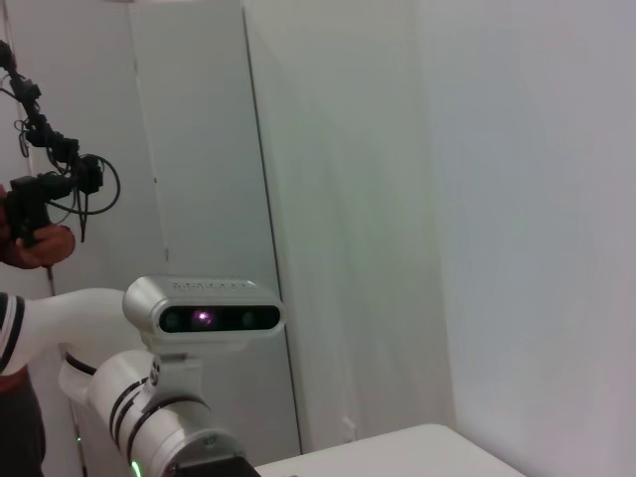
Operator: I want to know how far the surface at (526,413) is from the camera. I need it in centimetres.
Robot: 70.4 centimetres
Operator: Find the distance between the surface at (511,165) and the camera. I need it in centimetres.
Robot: 66.6 centimetres
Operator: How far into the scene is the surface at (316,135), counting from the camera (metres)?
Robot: 1.620 metres
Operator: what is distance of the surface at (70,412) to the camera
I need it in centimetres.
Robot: 205.6 centimetres
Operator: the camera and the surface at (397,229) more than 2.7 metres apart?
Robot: No
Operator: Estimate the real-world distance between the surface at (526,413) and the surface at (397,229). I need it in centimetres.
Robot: 58.8 centimetres
